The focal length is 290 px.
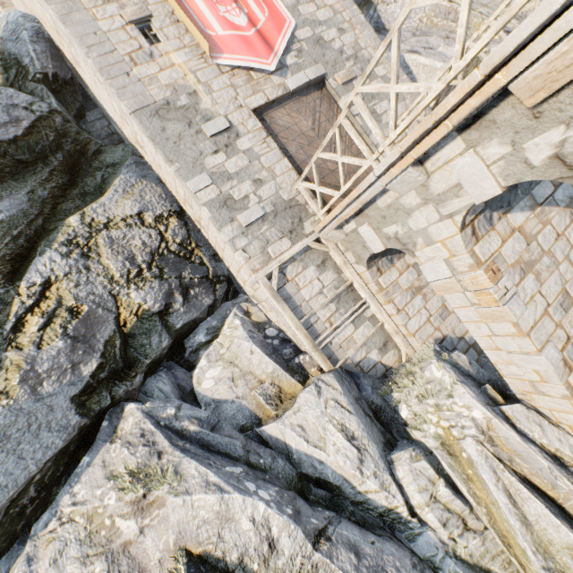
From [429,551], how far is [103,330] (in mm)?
8225

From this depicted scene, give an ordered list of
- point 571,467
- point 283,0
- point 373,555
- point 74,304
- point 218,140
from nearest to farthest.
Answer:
point 373,555
point 571,467
point 74,304
point 218,140
point 283,0

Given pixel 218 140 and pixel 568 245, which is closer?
pixel 568 245

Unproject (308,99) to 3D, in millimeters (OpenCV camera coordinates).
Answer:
(712, -6063, 9305)

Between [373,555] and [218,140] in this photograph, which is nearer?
[373,555]

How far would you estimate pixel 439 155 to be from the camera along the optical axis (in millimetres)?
4461

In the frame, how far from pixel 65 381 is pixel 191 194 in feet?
17.1

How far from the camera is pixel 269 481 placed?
573 cm

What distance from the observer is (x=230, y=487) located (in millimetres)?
5156

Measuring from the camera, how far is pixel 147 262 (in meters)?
8.11

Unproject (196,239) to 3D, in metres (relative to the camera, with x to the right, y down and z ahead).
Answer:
(-2.84, -1.49, 9.05)

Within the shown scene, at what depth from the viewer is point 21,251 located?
698 centimetres

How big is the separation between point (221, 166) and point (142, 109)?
244cm

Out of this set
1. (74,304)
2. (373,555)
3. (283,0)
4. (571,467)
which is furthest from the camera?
(283,0)

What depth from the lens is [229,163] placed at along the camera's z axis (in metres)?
7.99

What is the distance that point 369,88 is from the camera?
4438 mm

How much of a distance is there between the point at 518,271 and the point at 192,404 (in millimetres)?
8028

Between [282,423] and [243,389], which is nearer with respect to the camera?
[282,423]

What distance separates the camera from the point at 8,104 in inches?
307

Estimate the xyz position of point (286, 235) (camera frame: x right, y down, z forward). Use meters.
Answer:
(0.01, -1.43, 8.10)

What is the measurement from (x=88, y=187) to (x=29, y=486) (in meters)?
7.77

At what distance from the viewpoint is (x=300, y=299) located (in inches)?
310

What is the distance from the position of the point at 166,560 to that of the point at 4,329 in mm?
5695
